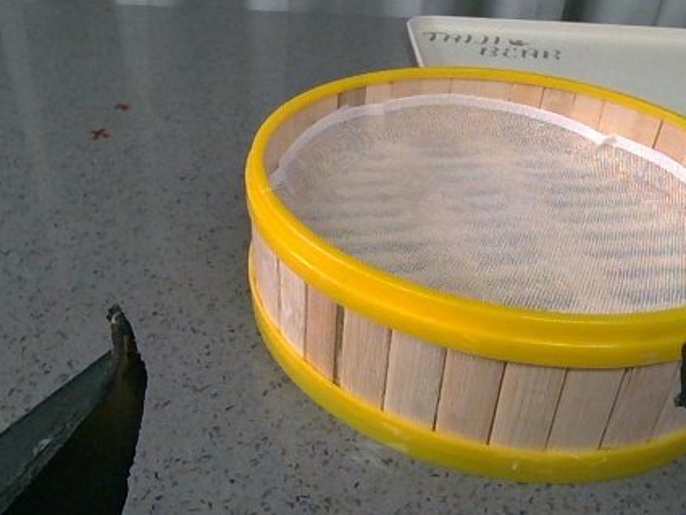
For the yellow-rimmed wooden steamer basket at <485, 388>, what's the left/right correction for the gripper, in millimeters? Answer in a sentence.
With respect to the gripper tips, the lateral displacement of the yellow-rimmed wooden steamer basket at <485, 388> is 31 mm right.
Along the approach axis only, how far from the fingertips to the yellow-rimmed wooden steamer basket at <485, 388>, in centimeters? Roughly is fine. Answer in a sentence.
Along where the gripper points, the separation between its tips and the yellow-rimmed wooden steamer basket at <485, 388> is 6 cm.
